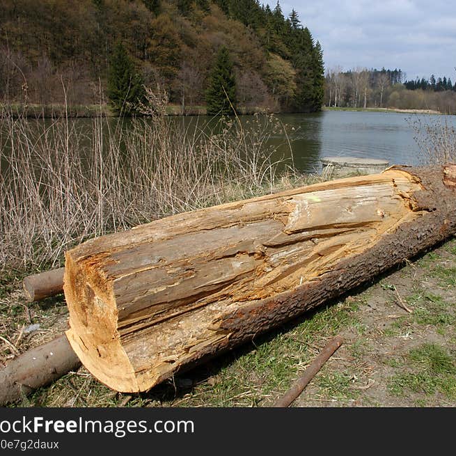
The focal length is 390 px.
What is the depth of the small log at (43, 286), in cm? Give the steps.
Edge pixels: (23, 290), (63, 280)
True size ≈ 29.1 cm
Apparent size = √((63 − 23)² + (290 − 280)²) = 41 px
Depth = focal length × true size ÷ apparent size = 390 × 29.1 ÷ 41 = 276.8 cm
